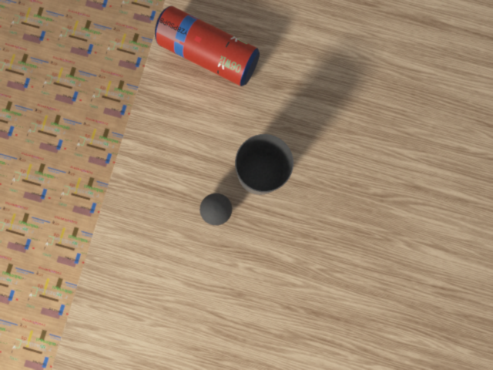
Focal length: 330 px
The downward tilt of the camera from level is 86 deg.
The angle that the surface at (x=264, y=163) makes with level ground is 0 deg.
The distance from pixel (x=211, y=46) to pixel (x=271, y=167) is 6.9 in.
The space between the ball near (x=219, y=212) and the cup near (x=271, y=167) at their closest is 1.0 in.
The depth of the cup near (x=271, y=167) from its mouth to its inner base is 3.7 in.
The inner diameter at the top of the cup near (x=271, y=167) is 2.4 in.
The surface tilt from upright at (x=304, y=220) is 90 deg.
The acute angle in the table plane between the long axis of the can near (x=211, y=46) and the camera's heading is 65 deg.
